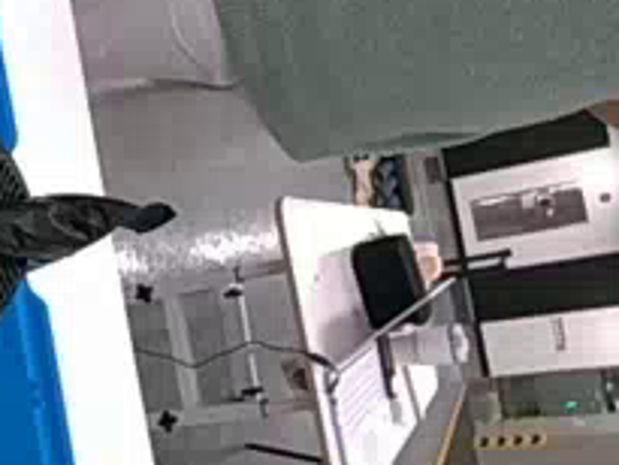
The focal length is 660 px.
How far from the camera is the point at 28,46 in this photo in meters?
0.479

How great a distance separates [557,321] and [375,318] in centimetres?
825.2

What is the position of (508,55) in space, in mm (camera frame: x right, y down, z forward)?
(202, -183, 700)

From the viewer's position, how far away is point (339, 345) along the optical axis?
4.262 ft

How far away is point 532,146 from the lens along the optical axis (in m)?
9.243

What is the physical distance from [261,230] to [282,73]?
2.247 metres

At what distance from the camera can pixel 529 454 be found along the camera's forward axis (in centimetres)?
690.4

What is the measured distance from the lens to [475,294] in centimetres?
948.8

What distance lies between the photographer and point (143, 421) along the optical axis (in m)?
0.532

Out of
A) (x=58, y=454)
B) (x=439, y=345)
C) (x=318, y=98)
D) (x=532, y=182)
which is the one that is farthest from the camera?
(x=532, y=182)

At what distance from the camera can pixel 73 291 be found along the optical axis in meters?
0.478

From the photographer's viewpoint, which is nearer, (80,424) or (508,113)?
(80,424)

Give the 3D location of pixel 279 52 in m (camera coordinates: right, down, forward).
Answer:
(-0.035, -0.199, 0.722)

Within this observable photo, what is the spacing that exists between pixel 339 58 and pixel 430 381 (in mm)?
1528

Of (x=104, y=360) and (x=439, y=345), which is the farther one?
(x=439, y=345)

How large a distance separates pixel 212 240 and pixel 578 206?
7.598 meters

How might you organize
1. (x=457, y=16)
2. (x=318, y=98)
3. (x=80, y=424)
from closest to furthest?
(x=80, y=424) → (x=457, y=16) → (x=318, y=98)

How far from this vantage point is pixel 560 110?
801 millimetres

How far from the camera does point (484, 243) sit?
31.012 feet

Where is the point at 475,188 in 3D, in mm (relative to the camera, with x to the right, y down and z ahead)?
(2297, -621, 9531)

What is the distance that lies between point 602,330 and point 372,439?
27.602 feet

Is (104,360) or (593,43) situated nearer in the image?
(104,360)

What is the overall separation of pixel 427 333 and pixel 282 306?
1394 mm
